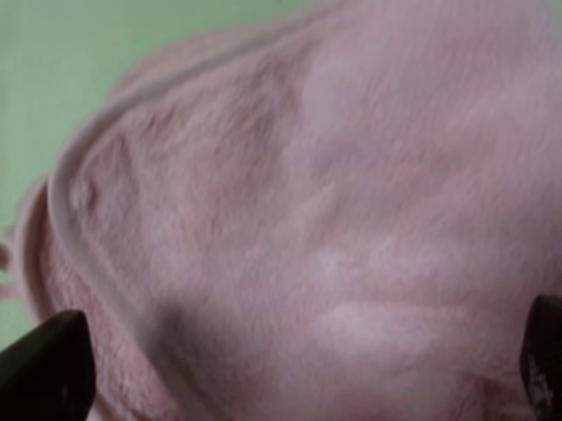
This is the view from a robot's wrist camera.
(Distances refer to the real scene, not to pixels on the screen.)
**Please determine how far apart the spot at pixel column 120, row 38 and the spot at pixel column 32, row 371 are. Reply in plain English.**
~14.6 cm

**How far away from the viewer does the spot at pixel column 23, row 34 sit? Reply in plain English.**
It's roughly 20.9 cm from the lens.

**What's the spatial distance between the spot at pixel column 23, row 34 and the spot at pixel column 52, row 327? Reply in plain English.**
14.5 cm

**Give me the depth of the spot at pixel column 32, row 371. Reply in plain English.**
I'd estimate 10.0 cm.

**the spot at pixel column 120, row 38 or the spot at pixel column 90, row 347 nearer to camera
Reply in plain English.**
The spot at pixel column 90, row 347 is nearer.

